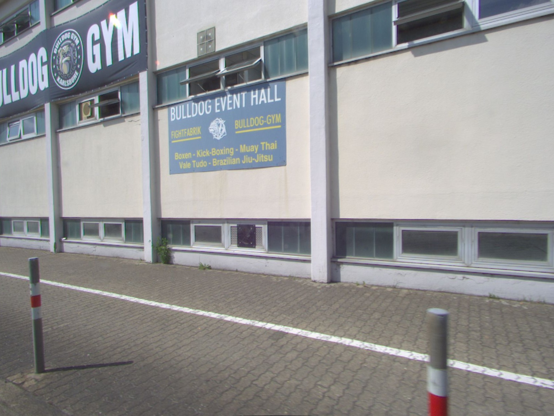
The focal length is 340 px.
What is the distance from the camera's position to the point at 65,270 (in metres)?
7.23

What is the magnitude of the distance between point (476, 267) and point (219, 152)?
4.83 meters

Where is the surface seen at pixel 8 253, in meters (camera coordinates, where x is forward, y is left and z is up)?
(10.04, 7.98, -1.31)

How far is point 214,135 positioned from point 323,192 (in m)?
2.68

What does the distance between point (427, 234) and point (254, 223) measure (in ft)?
10.0

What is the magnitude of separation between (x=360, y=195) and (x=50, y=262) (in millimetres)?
7656

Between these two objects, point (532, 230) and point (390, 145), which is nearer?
point (532, 230)

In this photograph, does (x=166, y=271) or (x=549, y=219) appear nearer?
(x=549, y=219)

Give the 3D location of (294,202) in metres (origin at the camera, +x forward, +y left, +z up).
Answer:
(6.04, -0.32, 0.10)

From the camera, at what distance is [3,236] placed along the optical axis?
1213cm

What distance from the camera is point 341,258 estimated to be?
5.62 metres

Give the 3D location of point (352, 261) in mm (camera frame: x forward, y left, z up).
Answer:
(5439, -1205, -829)

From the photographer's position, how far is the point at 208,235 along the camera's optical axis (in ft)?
23.4

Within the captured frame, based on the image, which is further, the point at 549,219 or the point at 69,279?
the point at 69,279

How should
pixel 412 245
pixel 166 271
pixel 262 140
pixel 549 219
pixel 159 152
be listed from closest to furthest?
1. pixel 549 219
2. pixel 412 245
3. pixel 262 140
4. pixel 166 271
5. pixel 159 152

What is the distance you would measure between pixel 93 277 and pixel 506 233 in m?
6.89

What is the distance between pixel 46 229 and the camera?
10.6 metres

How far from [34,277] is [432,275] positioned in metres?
7.19

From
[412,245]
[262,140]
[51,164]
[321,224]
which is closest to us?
[412,245]

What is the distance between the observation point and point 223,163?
6786 millimetres

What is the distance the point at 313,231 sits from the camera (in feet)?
18.6

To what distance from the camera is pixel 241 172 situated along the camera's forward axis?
662cm

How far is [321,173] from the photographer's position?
559 cm
